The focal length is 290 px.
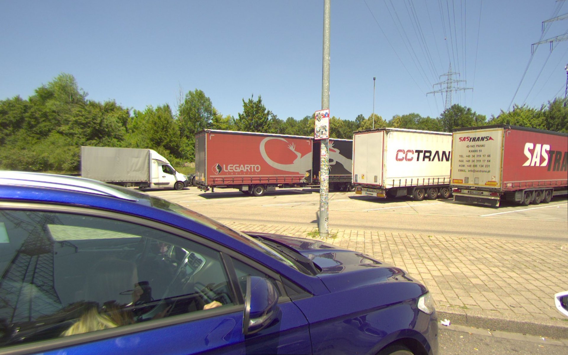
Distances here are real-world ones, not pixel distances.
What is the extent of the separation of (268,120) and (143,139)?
59.9 feet

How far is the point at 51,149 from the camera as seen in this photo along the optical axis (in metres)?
34.0

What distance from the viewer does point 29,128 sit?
3806 cm

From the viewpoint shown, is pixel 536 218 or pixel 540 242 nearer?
pixel 540 242

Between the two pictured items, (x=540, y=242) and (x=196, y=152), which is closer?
(x=540, y=242)

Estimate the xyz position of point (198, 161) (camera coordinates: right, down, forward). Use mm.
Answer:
(-5495, -1068, 18229)

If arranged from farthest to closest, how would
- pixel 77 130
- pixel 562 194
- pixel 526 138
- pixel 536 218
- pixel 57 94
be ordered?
1. pixel 57 94
2. pixel 77 130
3. pixel 562 194
4. pixel 526 138
5. pixel 536 218

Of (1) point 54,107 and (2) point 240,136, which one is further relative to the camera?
(1) point 54,107

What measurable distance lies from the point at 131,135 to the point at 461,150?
1566 inches

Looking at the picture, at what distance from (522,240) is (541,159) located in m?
14.2

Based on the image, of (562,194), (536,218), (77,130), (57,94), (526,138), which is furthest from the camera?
(57,94)

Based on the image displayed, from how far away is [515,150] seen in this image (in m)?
15.0

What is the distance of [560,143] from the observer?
17.8m

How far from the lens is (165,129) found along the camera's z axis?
122 ft

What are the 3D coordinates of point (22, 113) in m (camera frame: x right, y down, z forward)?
(-33.82, -8.16, 37.41)

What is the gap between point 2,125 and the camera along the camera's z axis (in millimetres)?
37500

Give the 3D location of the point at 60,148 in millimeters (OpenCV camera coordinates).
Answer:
(-22437, -2990, 28957)

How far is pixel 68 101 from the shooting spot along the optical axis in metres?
42.3

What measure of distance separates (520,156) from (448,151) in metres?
3.48

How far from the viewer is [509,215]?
11880 millimetres

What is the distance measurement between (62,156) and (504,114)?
51.0 m

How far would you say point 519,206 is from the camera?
14550 mm

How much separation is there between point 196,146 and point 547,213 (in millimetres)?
18287
